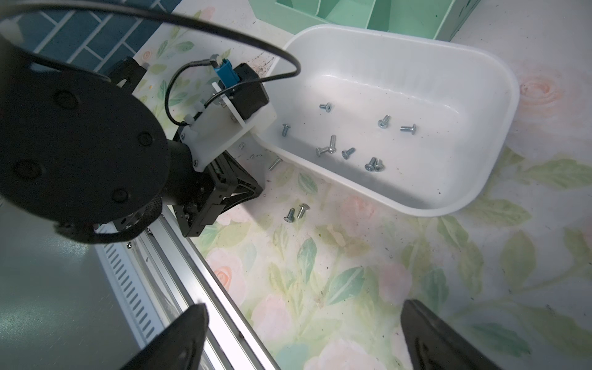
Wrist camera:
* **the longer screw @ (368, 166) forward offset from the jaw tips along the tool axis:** 0.18 m
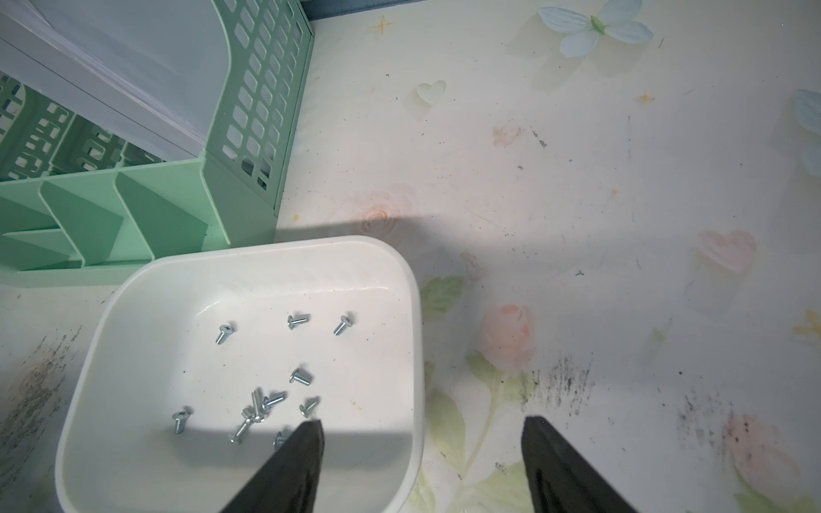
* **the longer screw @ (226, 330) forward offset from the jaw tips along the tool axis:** 0.15 m
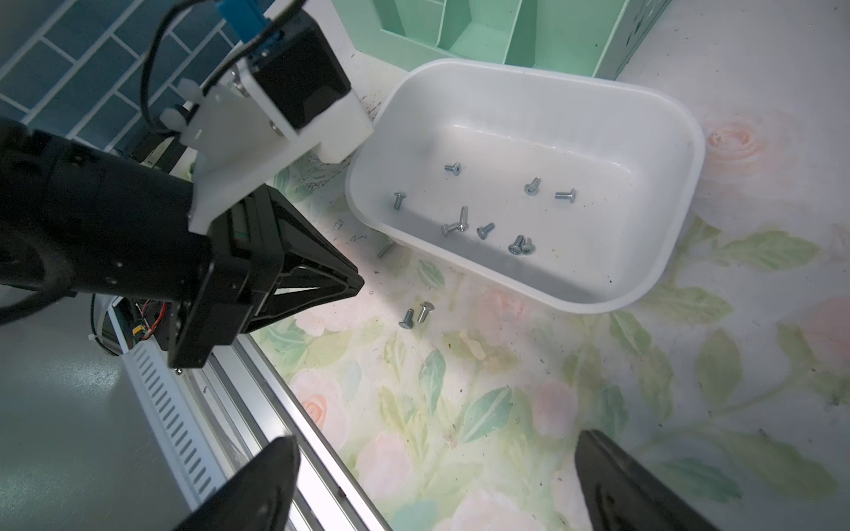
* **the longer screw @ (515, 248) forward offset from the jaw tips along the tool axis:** 0.19 m
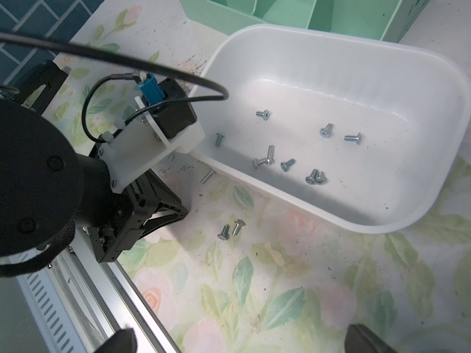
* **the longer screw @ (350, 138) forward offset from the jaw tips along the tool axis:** 0.20 m
